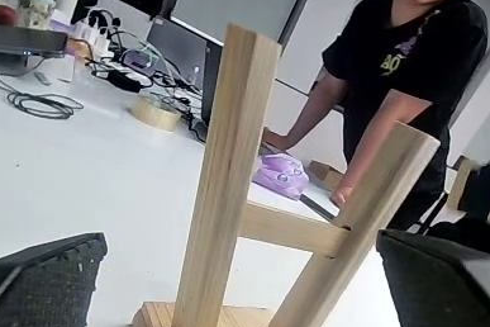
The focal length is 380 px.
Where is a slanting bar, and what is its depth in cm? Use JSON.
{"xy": [251, 53], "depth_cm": 19.8}
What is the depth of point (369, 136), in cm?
103.3
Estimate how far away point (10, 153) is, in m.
0.463
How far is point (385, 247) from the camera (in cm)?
9.3
